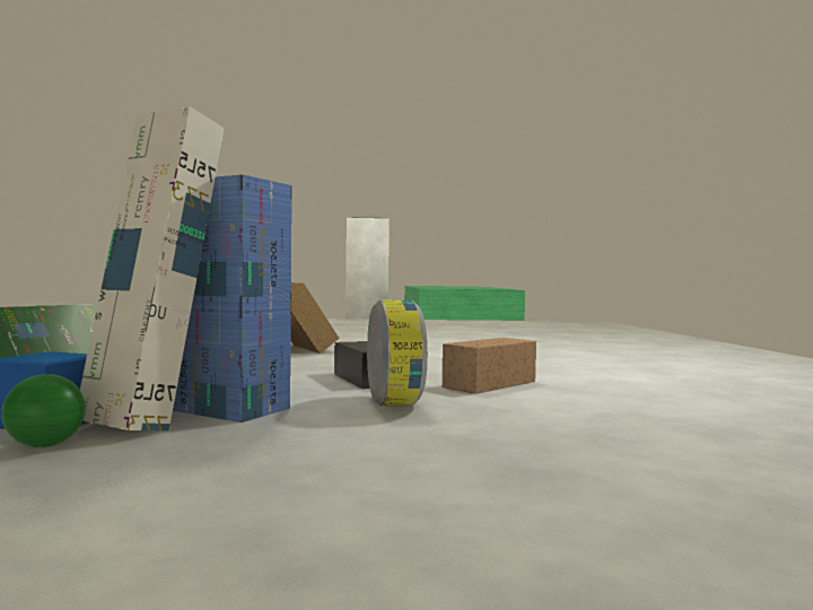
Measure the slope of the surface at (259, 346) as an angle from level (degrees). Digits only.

90

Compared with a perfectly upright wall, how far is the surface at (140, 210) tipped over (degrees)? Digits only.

13

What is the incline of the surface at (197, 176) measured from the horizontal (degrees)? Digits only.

90

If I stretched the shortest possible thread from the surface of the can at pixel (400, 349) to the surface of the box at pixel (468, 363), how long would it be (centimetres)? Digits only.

4.8

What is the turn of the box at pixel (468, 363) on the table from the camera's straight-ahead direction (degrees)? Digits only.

45

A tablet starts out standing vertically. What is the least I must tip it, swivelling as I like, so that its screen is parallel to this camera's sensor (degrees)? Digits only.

3

